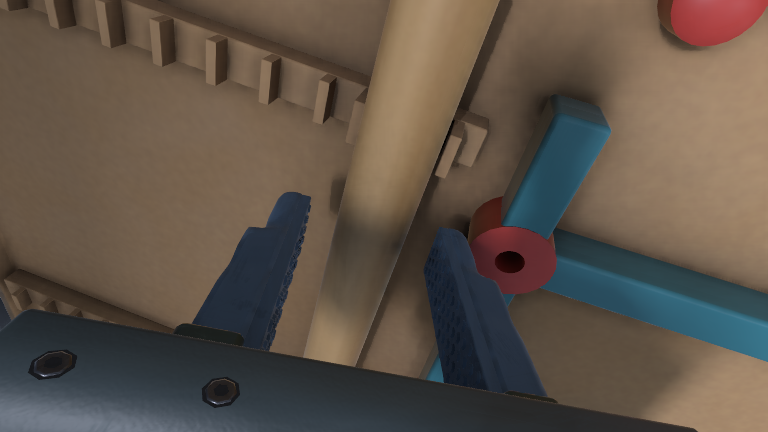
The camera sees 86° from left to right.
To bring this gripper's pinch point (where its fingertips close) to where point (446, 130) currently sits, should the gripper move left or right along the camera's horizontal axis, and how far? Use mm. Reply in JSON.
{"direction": "right", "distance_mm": 25}

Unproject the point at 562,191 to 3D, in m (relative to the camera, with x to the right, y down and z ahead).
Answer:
(0.060, -0.008, 0.139)

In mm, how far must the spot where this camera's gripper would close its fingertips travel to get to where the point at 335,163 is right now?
44

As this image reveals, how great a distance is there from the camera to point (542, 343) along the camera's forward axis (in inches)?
8.33

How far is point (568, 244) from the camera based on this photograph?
162mm

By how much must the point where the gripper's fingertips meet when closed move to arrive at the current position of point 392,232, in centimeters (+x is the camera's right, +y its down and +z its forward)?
(0.8, -0.1, -0.5)

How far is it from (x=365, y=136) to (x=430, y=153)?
21 millimetres

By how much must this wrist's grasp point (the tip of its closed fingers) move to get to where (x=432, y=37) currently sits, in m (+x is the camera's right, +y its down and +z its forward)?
(0.017, -0.052, -0.048)

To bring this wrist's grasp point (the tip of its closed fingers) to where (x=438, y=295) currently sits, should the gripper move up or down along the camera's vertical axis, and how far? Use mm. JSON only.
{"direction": "down", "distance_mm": 19}

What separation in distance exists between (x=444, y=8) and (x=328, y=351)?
152 mm

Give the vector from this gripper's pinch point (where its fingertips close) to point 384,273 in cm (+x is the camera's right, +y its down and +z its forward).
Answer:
(0.5, 1.6, 1.1)

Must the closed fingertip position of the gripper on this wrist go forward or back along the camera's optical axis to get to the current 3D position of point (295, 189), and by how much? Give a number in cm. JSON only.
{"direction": "forward", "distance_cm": 4.2}

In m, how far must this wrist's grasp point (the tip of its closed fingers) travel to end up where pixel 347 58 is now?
0.066

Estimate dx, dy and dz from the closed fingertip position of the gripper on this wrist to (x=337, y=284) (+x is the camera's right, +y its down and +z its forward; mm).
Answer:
(-14, 21, 14)

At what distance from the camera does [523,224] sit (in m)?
0.150

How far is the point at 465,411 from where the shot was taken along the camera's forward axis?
0.206ft

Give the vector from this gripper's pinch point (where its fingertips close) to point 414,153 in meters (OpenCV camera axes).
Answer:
(0.014, -0.026, -0.026)

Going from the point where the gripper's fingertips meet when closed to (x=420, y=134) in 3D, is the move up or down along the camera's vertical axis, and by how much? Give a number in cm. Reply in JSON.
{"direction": "up", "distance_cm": 3.1}

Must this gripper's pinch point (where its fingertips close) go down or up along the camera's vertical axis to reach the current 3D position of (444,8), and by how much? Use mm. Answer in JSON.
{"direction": "up", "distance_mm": 57}
